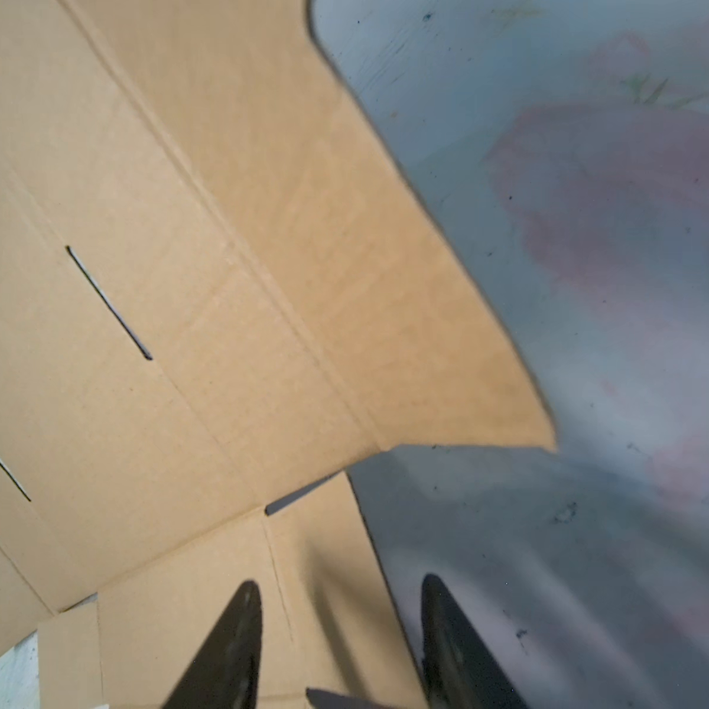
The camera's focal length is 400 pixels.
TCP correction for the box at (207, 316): left by 31 mm, up by 53 mm
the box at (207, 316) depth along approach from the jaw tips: 35 mm
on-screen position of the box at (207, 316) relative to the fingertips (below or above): above
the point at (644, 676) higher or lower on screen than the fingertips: lower
